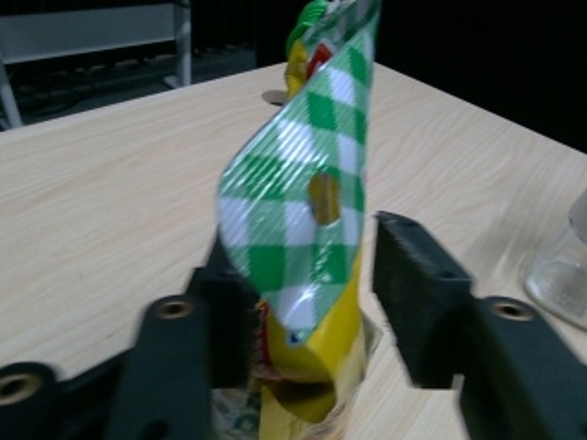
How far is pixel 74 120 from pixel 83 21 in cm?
139.9

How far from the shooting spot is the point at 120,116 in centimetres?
42.2

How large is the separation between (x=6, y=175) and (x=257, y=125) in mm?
247

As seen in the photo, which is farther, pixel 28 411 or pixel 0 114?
pixel 0 114

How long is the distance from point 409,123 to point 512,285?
261 mm

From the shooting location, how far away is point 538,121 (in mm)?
945

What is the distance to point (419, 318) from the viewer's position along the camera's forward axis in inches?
3.10

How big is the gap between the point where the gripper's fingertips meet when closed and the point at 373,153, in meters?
0.349

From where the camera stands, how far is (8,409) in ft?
0.162

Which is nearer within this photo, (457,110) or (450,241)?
(450,241)

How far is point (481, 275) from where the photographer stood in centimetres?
32.6

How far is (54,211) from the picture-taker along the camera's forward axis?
0.988ft

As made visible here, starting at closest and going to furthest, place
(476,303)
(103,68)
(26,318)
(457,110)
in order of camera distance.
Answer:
1. (476,303)
2. (26,318)
3. (457,110)
4. (103,68)

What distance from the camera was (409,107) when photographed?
0.554 metres

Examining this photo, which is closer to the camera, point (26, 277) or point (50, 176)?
point (26, 277)

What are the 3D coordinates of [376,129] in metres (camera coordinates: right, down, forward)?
(0.102, -0.111, 0.490)

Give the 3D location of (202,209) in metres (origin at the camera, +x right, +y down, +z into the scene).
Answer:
(-0.076, -0.008, 0.331)

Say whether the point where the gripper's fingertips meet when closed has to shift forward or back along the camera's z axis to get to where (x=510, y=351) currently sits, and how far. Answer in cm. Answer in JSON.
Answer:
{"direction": "back", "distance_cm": 5.5}

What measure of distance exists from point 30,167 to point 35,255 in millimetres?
109

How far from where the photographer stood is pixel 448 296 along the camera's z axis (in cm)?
7.3

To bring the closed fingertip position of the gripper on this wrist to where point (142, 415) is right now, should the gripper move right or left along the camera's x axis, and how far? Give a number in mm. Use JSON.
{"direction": "left", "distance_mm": 25}

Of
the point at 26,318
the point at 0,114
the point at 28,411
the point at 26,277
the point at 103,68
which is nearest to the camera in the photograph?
the point at 28,411

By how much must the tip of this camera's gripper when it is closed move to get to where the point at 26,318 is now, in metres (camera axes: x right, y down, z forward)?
(-0.167, 0.052, 0.120)

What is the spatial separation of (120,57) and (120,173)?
80.03 inches

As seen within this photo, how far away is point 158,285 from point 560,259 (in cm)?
28.4

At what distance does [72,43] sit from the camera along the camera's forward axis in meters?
1.513

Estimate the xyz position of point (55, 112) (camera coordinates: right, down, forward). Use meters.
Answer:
(-1.023, -0.462, 1.676)
